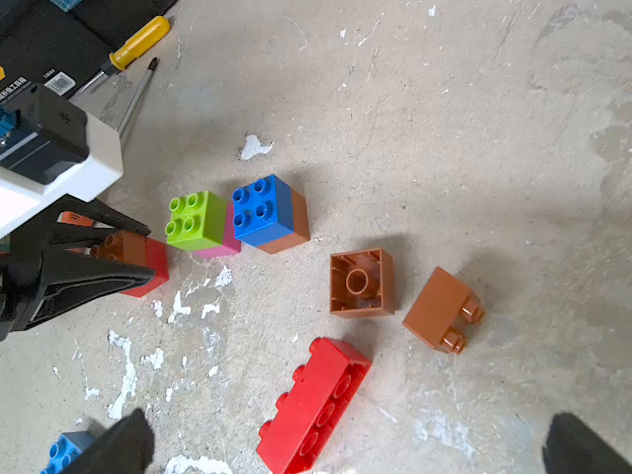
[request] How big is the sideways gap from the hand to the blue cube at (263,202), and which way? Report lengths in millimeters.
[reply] 51 millimeters left
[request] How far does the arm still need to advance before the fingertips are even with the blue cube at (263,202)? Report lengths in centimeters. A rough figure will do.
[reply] 16 centimeters
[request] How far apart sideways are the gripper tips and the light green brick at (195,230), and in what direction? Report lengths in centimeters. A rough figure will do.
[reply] 10 centimeters left
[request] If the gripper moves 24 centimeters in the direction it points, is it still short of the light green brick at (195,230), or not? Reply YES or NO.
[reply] NO
